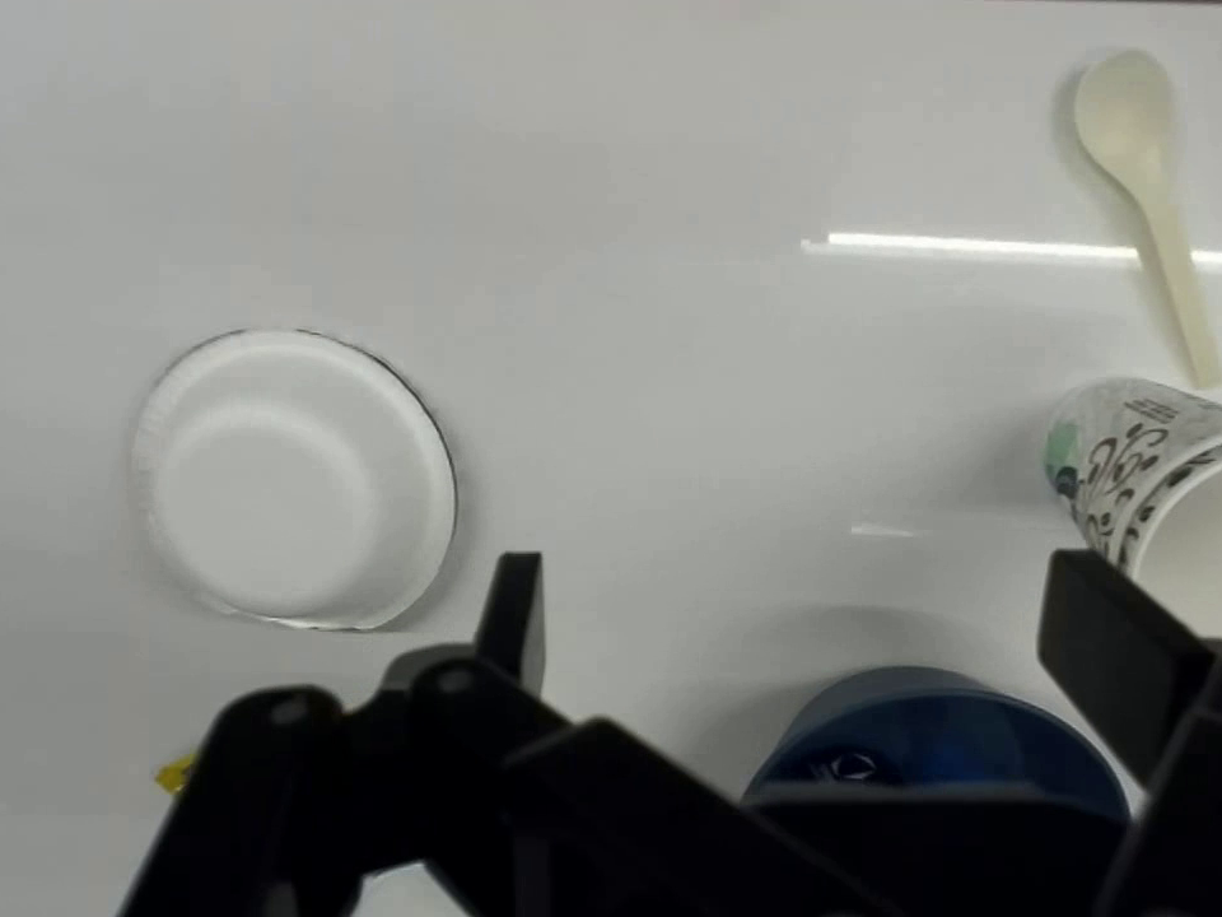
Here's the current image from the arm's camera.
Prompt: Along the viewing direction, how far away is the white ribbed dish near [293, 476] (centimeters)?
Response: 43.6 cm

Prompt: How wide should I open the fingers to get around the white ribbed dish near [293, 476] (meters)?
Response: 0.159 m

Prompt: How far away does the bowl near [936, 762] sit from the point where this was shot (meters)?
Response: 0.460 m

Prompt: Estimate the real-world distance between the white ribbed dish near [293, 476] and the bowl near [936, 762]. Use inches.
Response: 13.4 in

